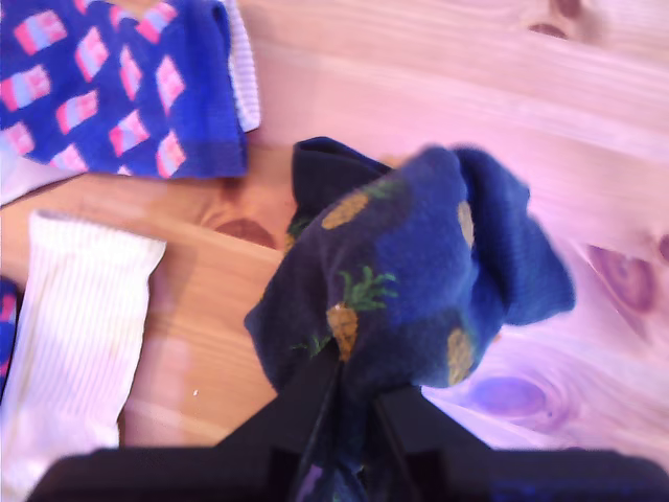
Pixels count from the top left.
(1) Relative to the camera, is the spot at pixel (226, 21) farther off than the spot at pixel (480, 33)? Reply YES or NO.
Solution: NO.
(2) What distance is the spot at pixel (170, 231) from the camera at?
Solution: 24.2 cm.
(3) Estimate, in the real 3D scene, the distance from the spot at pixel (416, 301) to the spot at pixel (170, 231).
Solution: 17.3 cm.
